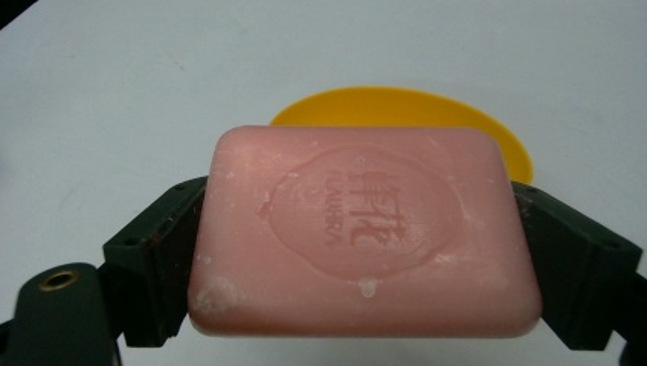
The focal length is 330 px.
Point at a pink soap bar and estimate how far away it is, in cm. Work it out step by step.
Location: (362, 241)
Endpoints: (201, 230), (523, 233)
Size in pixels = √((523 − 201)² + (233 − 230)²) = 322 px
Actual size ≈ 7.2 cm
Distance = focal length × actual size ÷ size in pixels = 330 × 7.2 ÷ 322 = 7.4 cm
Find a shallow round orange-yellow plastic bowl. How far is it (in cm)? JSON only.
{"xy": [357, 105], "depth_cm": 18.7}
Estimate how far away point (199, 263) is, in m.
0.07
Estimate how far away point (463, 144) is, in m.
0.08
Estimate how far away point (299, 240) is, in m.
0.07
